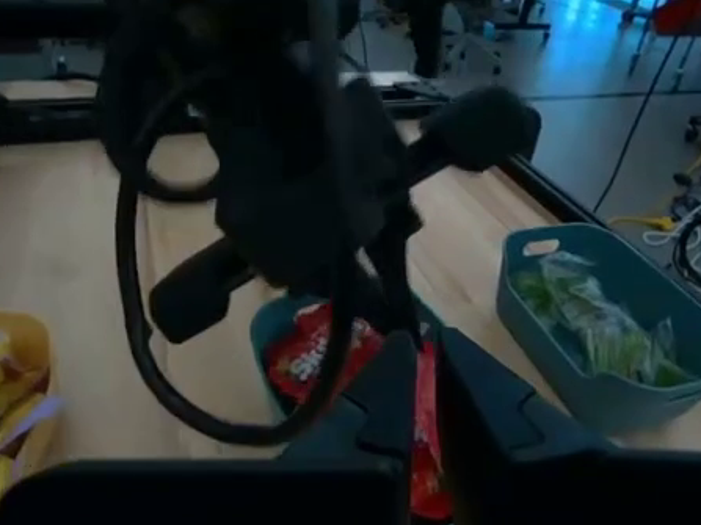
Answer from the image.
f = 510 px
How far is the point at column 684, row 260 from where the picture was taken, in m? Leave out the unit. 1.869
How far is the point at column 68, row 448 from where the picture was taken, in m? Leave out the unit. 0.277
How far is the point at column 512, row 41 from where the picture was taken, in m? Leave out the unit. 4.195
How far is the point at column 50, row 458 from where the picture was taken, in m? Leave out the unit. 0.272
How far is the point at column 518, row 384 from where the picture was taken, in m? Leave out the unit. 0.076
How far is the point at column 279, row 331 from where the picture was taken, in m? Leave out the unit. 0.303
